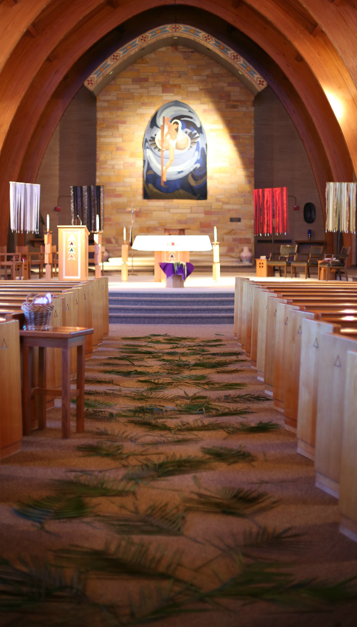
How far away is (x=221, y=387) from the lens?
4.15 metres

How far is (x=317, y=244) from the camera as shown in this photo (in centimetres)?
1483

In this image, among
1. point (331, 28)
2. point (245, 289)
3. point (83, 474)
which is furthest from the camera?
point (331, 28)

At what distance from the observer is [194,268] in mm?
14820

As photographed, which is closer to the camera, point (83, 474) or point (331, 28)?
point (83, 474)

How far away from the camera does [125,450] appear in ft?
9.32

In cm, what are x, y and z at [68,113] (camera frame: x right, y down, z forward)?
(-277, -501, 1484)

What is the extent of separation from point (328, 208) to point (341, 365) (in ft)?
30.5

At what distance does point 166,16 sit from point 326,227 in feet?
22.9

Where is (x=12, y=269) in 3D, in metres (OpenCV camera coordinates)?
(-2.85, -0.76, 10.14)

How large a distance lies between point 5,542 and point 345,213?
988cm

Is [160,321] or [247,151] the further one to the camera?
[247,151]

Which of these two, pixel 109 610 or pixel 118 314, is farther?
pixel 118 314

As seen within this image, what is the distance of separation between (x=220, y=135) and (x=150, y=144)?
1.76m

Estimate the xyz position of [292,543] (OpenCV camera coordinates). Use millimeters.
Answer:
(376, 757, 1946)

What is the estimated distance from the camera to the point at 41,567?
1.79 m

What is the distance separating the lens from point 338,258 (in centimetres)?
1165

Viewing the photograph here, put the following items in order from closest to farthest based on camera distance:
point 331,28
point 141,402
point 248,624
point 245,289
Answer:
point 248,624, point 141,402, point 245,289, point 331,28

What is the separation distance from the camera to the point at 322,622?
61.4 inches

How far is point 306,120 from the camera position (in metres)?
13.5

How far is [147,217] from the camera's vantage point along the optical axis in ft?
49.3

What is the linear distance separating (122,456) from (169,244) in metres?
6.88

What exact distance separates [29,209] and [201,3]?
634 centimetres
